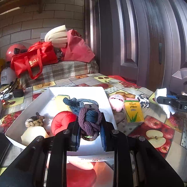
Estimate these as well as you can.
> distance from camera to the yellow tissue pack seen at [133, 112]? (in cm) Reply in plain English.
The depth of the yellow tissue pack seen at [133, 112] is 22.4 cm.
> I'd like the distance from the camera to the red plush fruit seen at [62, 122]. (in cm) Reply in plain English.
From the lens, the red plush fruit seen at [62, 122] is about 15.8 cm away.
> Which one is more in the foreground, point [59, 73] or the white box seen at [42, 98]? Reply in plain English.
Point [59, 73] and the white box seen at [42, 98] differ in depth, and the closer of them is the white box seen at [42, 98].
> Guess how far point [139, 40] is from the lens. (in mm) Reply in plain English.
The camera is separated from point [139, 40] by 620 mm.
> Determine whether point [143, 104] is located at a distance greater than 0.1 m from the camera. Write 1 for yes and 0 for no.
1
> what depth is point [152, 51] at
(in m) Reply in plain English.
Seen from the camera, point [152, 51] lies at a depth of 0.461 m.
